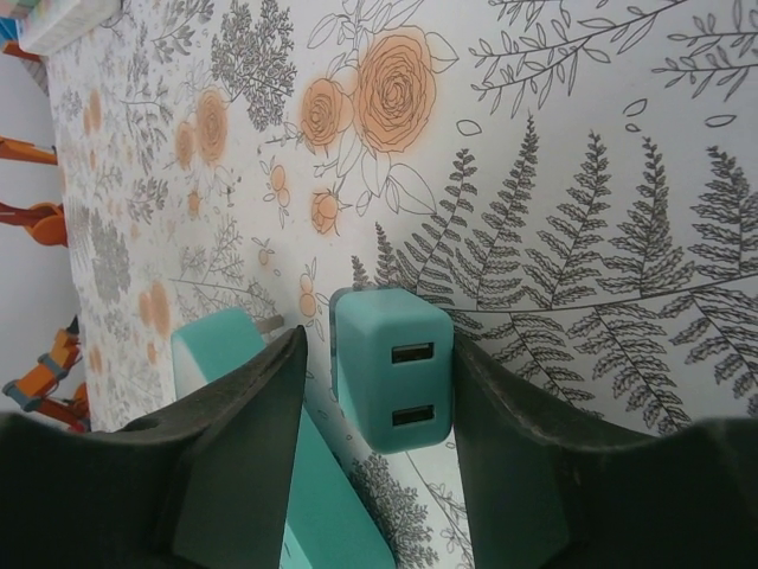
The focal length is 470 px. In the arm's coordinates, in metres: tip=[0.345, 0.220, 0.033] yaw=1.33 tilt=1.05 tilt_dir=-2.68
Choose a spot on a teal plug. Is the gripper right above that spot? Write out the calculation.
Teal plug: at (394, 381)
Where the gripper would land: (375, 342)
Offset right in the image ≈ 0.019 m
Offset up in the image ≈ -0.006 m
Image right, in the arm's axes = (cos(yaw), sin(yaw)) = (cos(1.33), sin(1.33)) = (0.238, 0.971)
Image up, in the arm's axes = (-sin(yaw), cos(yaw)) = (-0.971, 0.238)
Move = offset right × image right + offset up × image up = 0.019 × (0.238, 0.971) + (-0.006) × (-0.971, 0.238) = (0.010, 0.017) m
New position = tip + move = (0.345, 0.220) + (0.010, 0.017) = (0.355, 0.237) m
Distance to move = √(0.010² + 0.017²) = 0.01972 m
Lined up (within 0.02 m)? 0.01972 < 0.02, so yes
